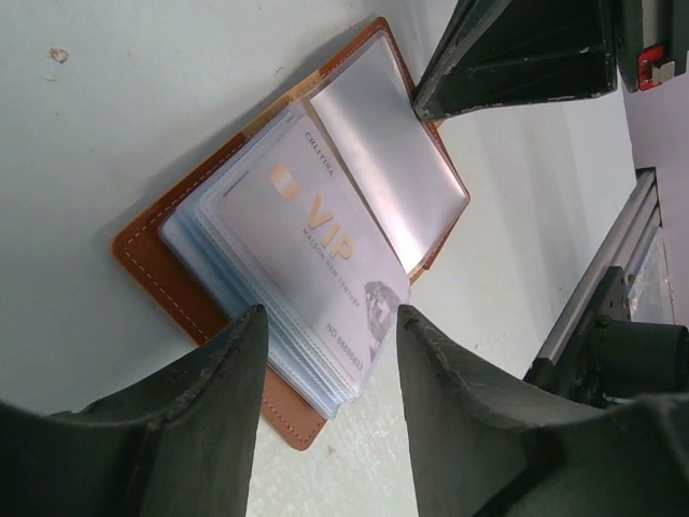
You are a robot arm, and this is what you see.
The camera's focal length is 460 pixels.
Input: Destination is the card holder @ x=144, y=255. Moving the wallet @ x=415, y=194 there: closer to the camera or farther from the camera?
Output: Closer
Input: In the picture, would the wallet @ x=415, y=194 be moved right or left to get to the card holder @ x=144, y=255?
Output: Left
